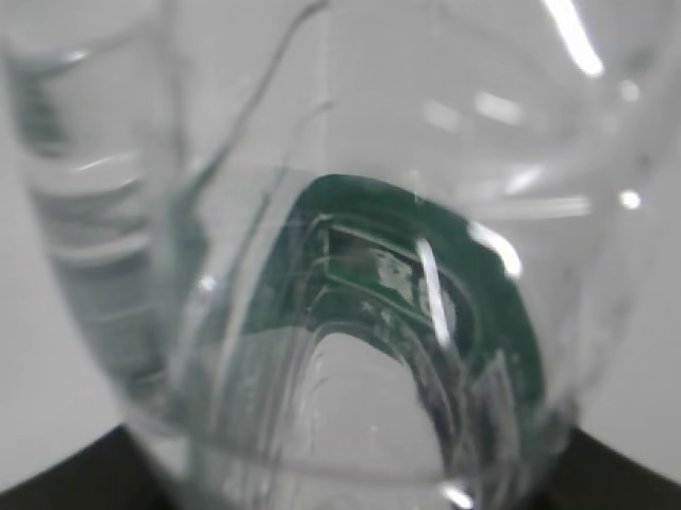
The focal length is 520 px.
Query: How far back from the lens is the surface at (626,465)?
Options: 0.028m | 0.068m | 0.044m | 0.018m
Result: 0.068m
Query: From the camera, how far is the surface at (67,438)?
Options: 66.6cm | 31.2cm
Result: 31.2cm
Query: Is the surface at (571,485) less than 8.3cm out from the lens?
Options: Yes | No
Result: Yes
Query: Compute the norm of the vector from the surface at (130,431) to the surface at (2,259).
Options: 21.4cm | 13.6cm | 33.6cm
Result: 21.4cm
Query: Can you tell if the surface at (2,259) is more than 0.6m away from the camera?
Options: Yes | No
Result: No
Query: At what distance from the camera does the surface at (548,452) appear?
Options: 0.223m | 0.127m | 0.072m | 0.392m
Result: 0.072m
